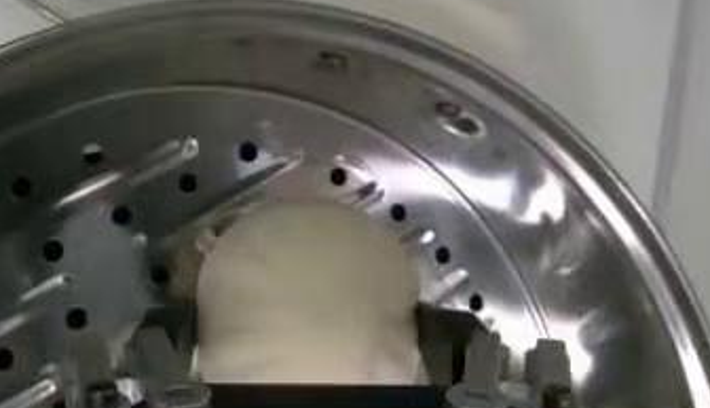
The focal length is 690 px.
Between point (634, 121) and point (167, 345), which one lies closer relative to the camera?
point (167, 345)

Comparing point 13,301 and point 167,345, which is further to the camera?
point 13,301

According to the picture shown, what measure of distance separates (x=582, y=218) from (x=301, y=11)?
118 mm

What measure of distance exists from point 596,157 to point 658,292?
47 millimetres

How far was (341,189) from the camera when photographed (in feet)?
0.842

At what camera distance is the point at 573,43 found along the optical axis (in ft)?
1.643

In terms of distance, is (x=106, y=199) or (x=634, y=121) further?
(x=634, y=121)

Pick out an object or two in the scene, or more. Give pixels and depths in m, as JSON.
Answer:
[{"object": "bun", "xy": [299, 292], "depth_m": 0.237}]

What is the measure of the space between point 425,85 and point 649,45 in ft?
1.196

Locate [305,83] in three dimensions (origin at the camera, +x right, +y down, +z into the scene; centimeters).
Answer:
(-1.7, -4.1, 23.4)

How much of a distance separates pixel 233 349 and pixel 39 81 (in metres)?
0.106

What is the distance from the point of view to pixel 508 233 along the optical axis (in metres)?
0.266

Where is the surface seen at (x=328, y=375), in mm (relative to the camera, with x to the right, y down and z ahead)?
(-10, 56, 233)

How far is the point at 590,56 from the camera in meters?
0.507

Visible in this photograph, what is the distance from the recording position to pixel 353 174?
0.837 ft

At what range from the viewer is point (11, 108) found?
0.198 m

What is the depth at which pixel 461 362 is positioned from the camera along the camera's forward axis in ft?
0.649

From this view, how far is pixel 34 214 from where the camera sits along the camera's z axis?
226mm
